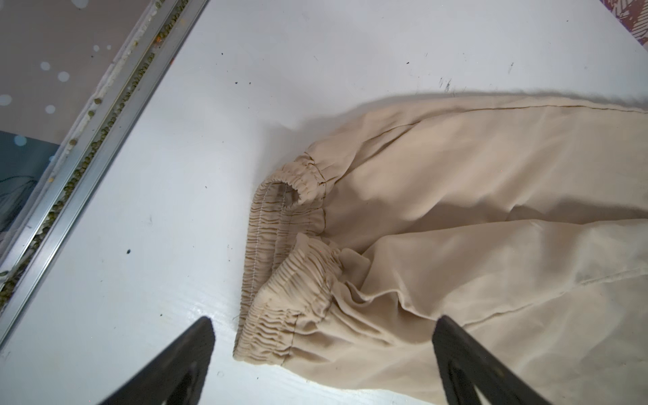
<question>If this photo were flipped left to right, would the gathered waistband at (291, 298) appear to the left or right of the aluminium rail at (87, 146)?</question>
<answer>left</answer>
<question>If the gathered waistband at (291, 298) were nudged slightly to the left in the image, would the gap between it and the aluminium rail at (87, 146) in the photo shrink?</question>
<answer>yes</answer>
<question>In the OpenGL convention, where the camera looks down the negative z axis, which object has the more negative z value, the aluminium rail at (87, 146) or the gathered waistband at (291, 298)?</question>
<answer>the aluminium rail</answer>
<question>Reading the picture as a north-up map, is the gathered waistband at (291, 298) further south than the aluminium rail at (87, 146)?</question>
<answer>yes</answer>
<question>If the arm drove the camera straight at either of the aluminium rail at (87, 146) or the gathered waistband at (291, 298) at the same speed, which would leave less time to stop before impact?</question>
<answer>the gathered waistband</answer>
